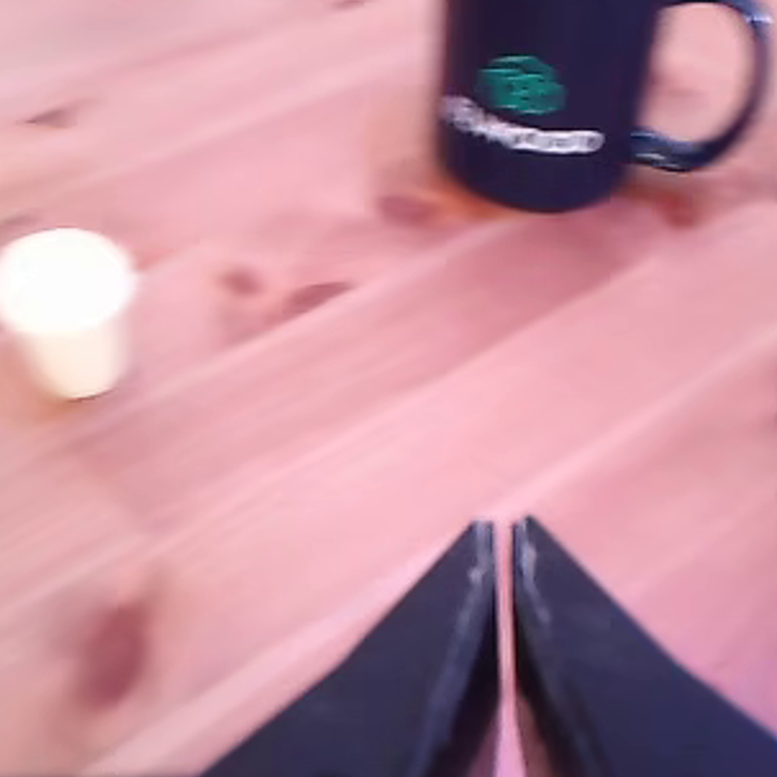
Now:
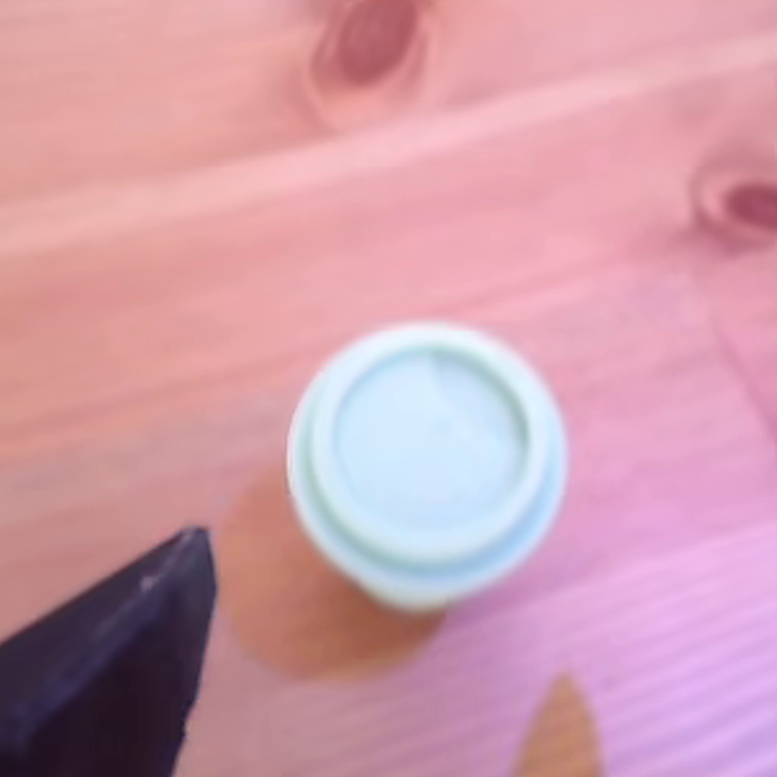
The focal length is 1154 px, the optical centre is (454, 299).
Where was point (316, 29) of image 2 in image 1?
[68, 664]
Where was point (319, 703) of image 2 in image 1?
out of view
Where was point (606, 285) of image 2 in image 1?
out of view
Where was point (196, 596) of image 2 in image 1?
on the gripper
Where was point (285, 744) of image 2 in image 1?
out of view
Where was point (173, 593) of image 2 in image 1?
on the gripper
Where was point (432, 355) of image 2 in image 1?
out of view
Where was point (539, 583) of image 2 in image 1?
out of view
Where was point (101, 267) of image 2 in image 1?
out of view
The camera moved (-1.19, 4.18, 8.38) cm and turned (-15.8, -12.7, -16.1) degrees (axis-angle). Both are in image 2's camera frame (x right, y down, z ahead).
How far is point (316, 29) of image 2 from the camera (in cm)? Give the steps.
Match in image 1: (68, 664)
Lens distortion: small
Corrected for the turn = (68, 664) rotated by (15.8, 12.7, 16.1) degrees = (309, 252)
Parallax in y = 252 − 29 = 223 px
Pixels from centre = 252 − 299 = -47 px
Depth = (focal length × move down − pixels from centre × move ahead) / parallax = (1154 × 4.18 − (-47) × 8.38) / 223 = (4823.72 − (-393.86)) / 223 = 5217.58 / 223 = 23.4 cm
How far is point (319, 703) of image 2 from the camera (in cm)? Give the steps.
Match in image 1: out of view, so can't triangulate
Depth by eye ≈ 17.7 cm
